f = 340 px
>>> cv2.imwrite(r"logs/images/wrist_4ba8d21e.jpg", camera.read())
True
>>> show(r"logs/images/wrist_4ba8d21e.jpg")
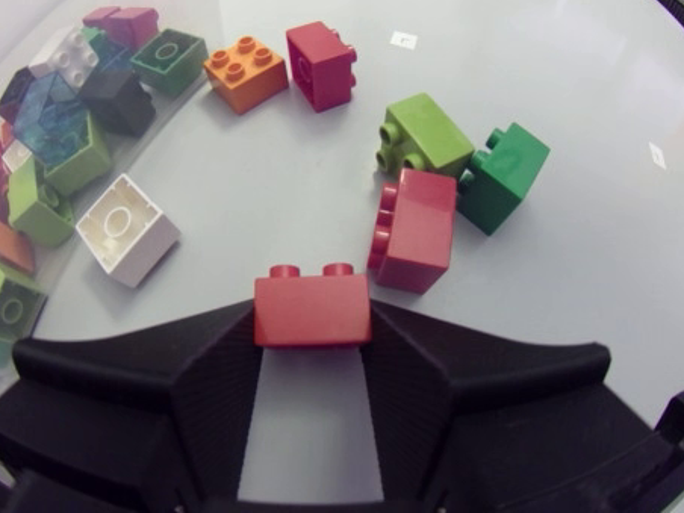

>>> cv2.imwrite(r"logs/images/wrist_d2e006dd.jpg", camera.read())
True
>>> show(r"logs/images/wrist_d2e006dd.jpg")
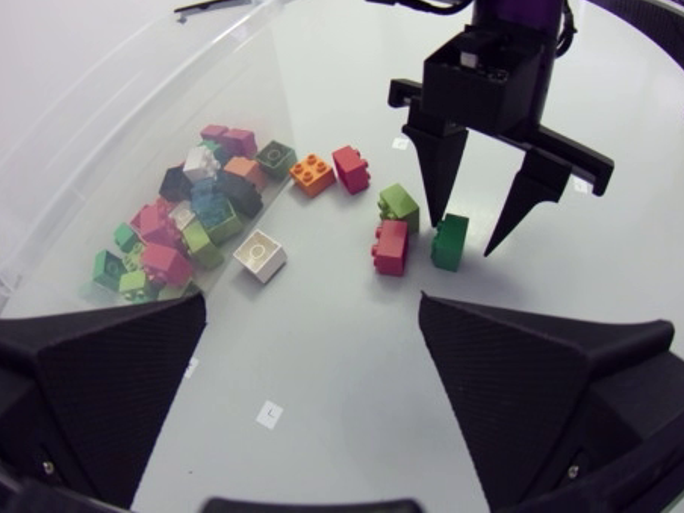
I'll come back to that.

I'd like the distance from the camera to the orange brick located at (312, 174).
Around 317 millimeters.

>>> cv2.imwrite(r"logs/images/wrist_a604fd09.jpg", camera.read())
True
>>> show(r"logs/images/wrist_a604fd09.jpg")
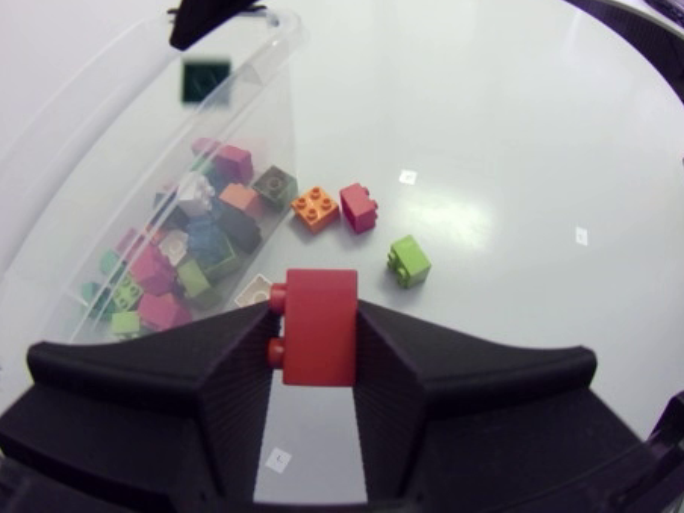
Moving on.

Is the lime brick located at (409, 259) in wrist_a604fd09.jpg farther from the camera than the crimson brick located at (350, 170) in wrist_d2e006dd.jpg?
No.

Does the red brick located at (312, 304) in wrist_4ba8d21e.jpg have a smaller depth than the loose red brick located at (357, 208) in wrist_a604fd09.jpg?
Yes.

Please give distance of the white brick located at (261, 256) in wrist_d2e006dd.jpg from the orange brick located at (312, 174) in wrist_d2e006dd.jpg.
Around 92 millimeters.

